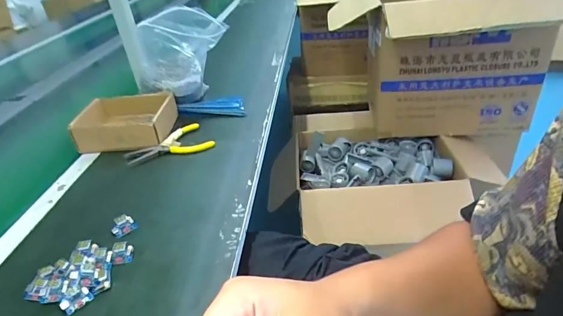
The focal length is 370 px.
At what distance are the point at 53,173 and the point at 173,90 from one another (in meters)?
1.515

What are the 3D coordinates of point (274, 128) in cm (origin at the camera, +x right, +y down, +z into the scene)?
(-3.3, -14.7, 182.3)

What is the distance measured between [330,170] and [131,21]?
0.732 meters

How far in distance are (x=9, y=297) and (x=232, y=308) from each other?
36.0 cm

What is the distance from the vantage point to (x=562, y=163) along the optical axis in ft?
0.787

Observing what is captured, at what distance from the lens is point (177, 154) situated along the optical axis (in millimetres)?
662

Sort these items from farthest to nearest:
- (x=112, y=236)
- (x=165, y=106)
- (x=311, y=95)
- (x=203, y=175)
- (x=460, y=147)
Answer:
(x=311, y=95)
(x=460, y=147)
(x=165, y=106)
(x=203, y=175)
(x=112, y=236)

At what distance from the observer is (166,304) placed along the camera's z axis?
0.387 meters

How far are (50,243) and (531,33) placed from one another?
1.255 m

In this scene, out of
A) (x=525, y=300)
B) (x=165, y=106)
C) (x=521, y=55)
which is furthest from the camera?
(x=521, y=55)

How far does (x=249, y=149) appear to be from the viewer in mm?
655

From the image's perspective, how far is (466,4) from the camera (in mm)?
969

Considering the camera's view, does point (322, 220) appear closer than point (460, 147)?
Yes

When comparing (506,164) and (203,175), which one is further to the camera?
(506,164)

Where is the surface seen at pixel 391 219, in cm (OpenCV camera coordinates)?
(34.5, 19.4, 115.9)

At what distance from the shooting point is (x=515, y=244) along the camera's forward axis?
0.301 metres

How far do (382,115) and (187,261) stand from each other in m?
0.977

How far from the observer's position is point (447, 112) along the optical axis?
48.39 inches

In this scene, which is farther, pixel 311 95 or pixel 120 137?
pixel 311 95

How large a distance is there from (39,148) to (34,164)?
0.087 m

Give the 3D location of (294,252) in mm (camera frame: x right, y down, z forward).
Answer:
(18, 133, 519)

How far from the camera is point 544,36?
105.8cm

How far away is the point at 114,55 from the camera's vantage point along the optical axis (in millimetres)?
1588
